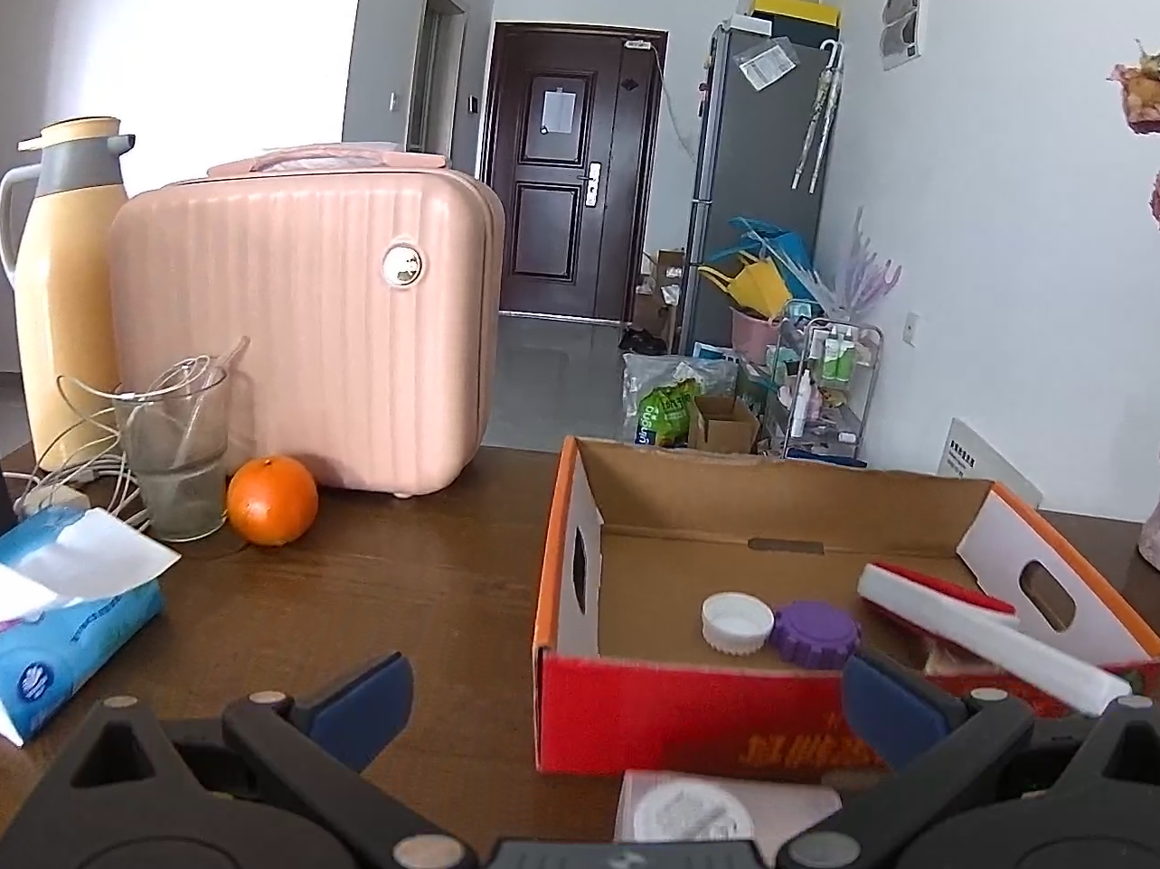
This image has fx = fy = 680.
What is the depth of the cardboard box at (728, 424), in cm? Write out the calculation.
True size ~ 23.8 cm
Endpoints: (690, 422), (759, 427)
Size in the image = sqrt((759 - 690)**2 + (427 - 422)**2) = 69 px
Distance from the camera = focal length * true size / size in the image = 680 * 23.8 / 69 = 234.6 cm
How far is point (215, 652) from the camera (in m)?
0.308
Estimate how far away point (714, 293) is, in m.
2.899
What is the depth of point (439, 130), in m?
3.508
